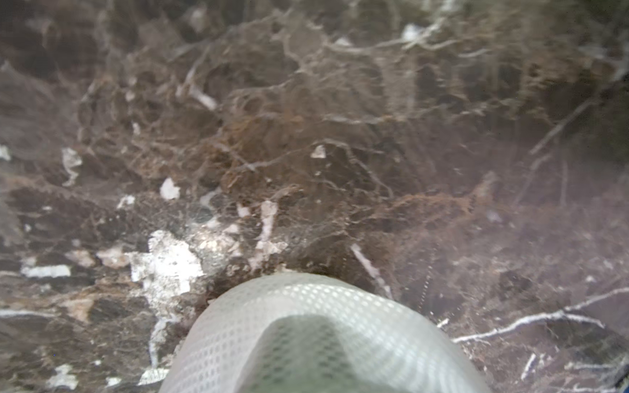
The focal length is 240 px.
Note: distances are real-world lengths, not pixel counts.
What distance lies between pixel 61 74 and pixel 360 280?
0.167m

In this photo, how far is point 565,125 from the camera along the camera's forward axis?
5.94 inches

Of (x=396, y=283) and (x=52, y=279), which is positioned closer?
(x=52, y=279)

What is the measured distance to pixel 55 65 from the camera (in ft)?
0.270

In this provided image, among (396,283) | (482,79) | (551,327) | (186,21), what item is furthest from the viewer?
(551,327)

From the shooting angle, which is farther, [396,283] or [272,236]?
[396,283]

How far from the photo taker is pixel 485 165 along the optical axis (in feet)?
0.481

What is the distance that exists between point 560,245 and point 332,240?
7.42 inches

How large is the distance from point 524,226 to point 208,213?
8.17 inches

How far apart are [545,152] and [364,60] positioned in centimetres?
13.1

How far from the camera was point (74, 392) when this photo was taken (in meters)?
0.133

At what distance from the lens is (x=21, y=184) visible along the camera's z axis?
91mm

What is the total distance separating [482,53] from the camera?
4.77 inches

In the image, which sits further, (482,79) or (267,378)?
(482,79)

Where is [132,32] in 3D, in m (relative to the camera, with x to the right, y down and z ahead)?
(-0.065, -0.055, 0.085)

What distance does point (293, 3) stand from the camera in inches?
3.71

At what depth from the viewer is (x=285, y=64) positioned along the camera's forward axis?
10.1 cm

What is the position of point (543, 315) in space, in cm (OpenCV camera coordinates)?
(20.9, 10.2, 22.8)

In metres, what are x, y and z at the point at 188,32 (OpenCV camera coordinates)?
(-0.047, -0.057, 0.089)

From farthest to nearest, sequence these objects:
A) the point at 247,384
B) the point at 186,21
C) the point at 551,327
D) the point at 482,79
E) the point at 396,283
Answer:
1. the point at 551,327
2. the point at 396,283
3. the point at 482,79
4. the point at 186,21
5. the point at 247,384

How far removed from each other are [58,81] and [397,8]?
0.434 feet

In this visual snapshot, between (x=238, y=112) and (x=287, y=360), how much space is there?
0.293ft

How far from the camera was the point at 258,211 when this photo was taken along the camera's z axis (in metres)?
0.121
